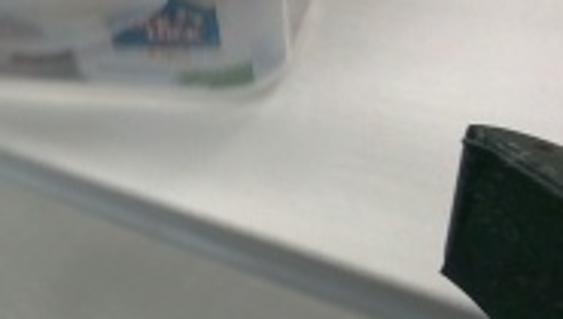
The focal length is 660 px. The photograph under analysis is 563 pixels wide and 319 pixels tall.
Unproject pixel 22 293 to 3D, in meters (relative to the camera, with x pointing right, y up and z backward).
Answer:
(-0.147, -0.077, -0.361)

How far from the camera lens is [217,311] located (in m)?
0.343

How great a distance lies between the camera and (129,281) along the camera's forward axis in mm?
361

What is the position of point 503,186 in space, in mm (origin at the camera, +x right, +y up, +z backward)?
(27, -3, -90)

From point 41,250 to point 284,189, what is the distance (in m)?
0.276

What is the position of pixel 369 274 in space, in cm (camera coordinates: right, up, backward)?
(1.6, -2.2, -13.5)

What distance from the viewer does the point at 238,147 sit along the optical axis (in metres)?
0.164

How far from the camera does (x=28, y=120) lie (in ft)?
0.591

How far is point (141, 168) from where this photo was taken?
162mm

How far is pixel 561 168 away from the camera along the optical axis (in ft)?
0.284

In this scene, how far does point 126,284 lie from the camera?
1.181ft

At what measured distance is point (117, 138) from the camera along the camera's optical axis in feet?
0.560

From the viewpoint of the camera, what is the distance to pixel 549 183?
8.4 centimetres
